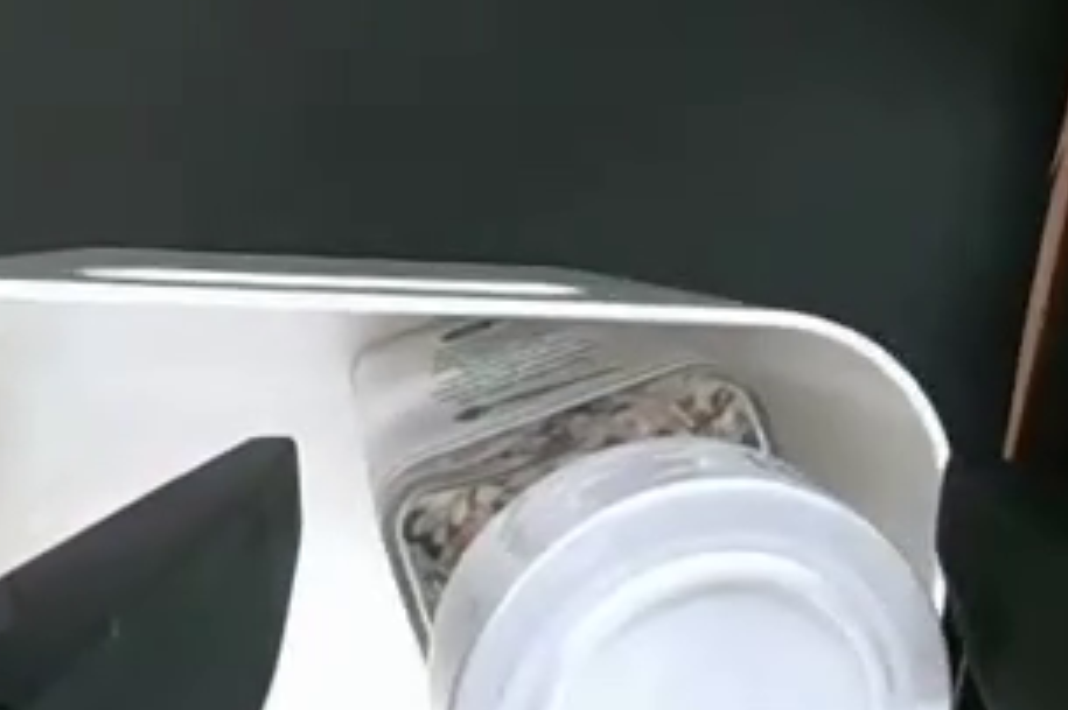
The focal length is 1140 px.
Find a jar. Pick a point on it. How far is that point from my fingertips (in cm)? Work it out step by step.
Where the fingertips would meet: pixel (632, 486), depth ≈ 10.9 cm
Jar: pixel (677, 655), depth ≈ 9.1 cm
Forward = object depth - fingertip depth = 9.1 - 10.9 = -1.8 cm
Right of the fingertips ≈ 0.2 cm
Down from the fingertips ≈ 1.1 cm
Distance = sqrt(forward^2 + right^2 + down^2) = sqrt((-1.8)^2 + 0.2^2 + 1.1^2) = 2.1 cm
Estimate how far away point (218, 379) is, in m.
0.193
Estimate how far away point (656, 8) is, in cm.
20.1
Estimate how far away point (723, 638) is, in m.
0.092
